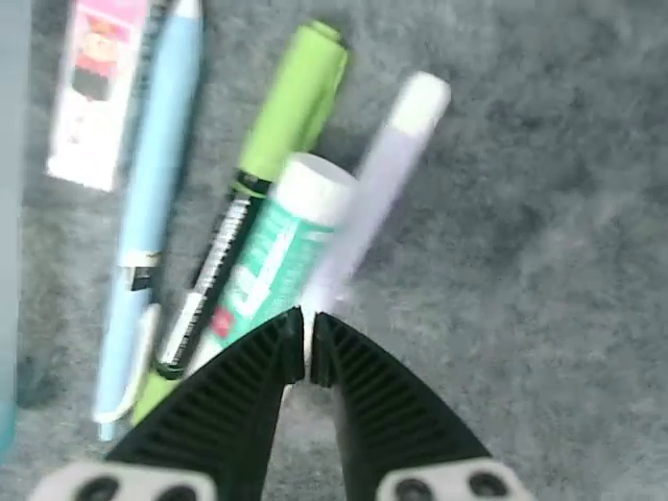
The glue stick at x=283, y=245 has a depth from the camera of 4.9 in.
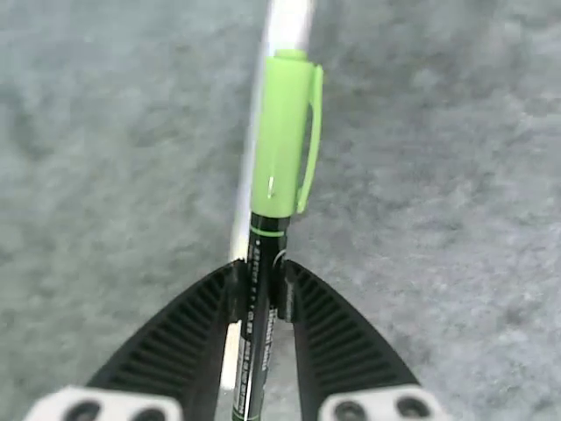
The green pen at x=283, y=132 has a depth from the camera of 4.3 in.
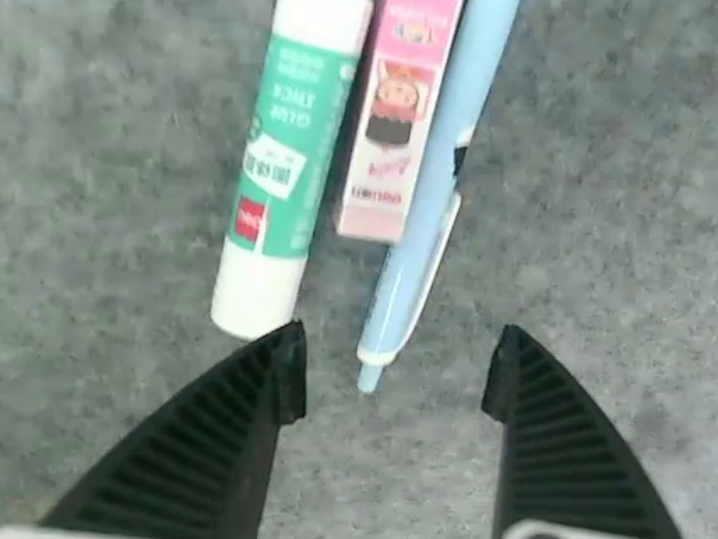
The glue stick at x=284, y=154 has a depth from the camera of 5.6 in.
